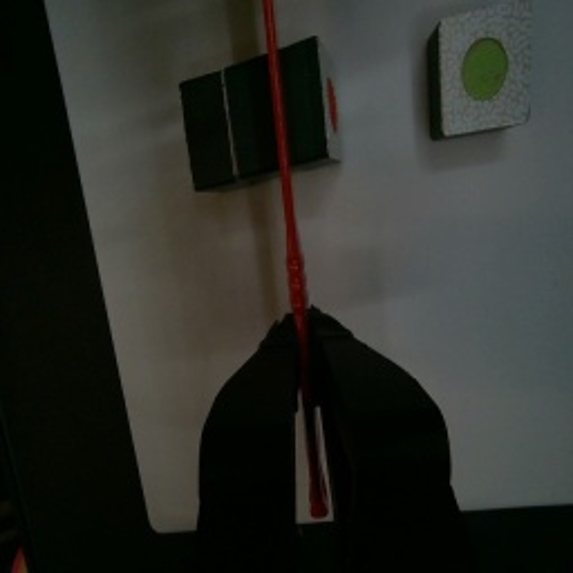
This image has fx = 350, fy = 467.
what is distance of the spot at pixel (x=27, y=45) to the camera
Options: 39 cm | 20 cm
20 cm
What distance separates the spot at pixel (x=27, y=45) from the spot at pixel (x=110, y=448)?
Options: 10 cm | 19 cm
19 cm
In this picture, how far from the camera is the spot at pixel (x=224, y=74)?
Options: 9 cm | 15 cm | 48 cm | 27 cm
15 cm
